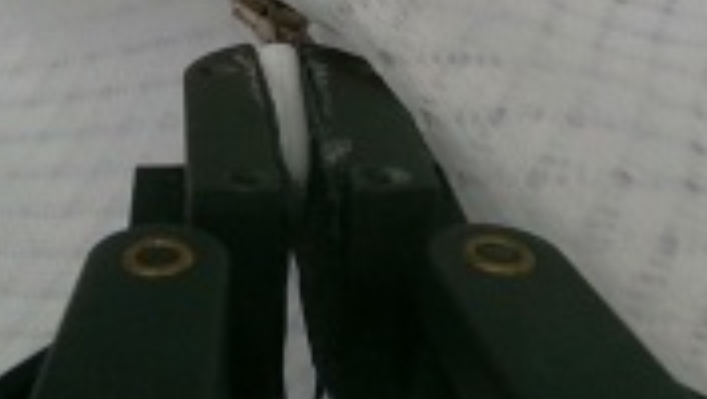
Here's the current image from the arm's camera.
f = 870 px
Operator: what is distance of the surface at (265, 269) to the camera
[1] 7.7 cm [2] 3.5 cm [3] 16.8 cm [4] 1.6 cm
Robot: 1
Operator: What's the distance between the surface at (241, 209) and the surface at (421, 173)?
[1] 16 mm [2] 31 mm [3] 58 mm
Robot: 1
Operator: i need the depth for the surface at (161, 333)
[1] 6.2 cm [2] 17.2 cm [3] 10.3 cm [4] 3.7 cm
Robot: 1
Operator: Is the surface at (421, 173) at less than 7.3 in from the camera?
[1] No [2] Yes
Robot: 2
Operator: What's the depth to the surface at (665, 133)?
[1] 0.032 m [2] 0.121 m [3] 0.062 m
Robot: 2
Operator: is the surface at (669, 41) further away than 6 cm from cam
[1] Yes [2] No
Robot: 1
